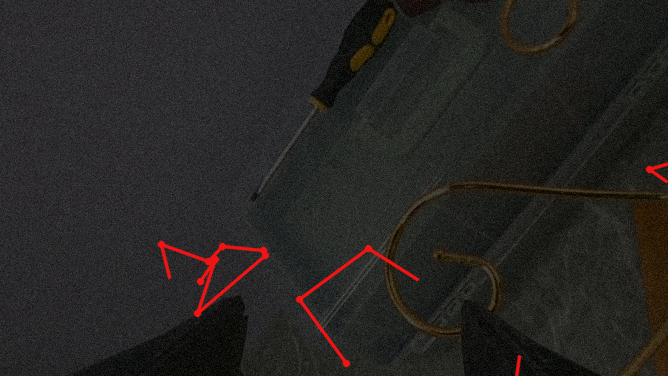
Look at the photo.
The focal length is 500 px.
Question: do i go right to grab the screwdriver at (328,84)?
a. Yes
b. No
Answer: b

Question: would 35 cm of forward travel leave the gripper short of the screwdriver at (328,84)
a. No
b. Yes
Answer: a

